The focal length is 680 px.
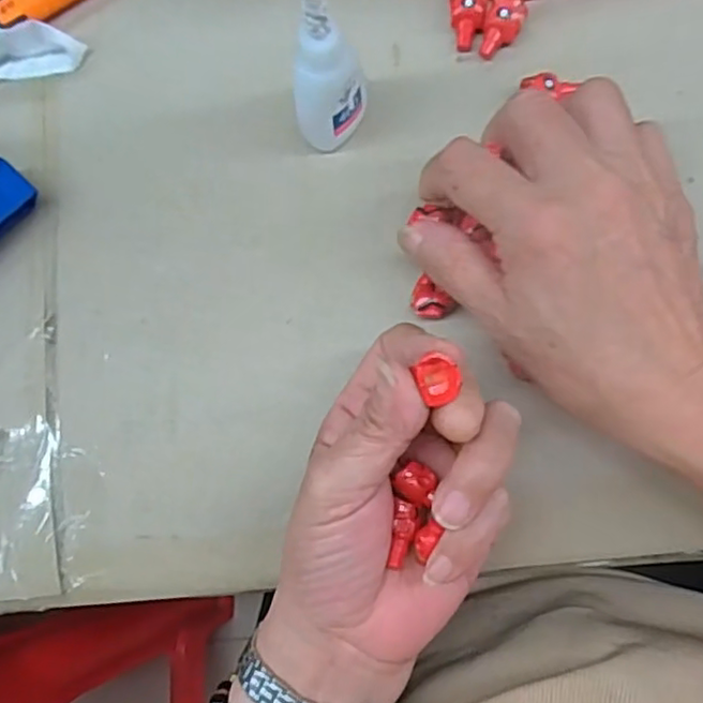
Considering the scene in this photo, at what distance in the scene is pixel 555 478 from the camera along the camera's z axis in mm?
285

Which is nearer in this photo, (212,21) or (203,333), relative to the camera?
(203,333)

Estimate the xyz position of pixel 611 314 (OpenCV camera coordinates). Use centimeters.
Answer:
(8.8, -1.2, 23.0)

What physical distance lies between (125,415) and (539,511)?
7.42 inches

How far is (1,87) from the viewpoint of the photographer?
36.7cm

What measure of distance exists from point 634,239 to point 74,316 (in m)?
0.25

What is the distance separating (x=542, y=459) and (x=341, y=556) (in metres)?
0.10

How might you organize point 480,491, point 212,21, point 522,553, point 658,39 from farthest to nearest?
1. point 212,21
2. point 658,39
3. point 522,553
4. point 480,491

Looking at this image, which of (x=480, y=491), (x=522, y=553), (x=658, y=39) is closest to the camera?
(x=480, y=491)

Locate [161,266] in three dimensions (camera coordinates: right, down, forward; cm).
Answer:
(-8.7, -3.8, 32.2)

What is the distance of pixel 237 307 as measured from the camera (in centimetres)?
31.3

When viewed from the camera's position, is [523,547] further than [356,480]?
Yes

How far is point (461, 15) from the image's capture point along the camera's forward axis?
0.32m

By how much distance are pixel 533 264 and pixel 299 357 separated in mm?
115

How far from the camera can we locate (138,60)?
348mm

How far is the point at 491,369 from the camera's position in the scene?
0.29 meters

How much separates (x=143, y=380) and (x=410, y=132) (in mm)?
167

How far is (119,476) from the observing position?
12.27 inches

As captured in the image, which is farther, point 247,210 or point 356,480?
point 247,210

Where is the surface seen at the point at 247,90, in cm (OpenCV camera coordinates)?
(-4.9, -12.3, 33.8)

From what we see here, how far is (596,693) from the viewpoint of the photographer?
26.1 centimetres

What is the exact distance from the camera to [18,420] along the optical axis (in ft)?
1.05

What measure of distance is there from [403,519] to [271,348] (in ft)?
0.33
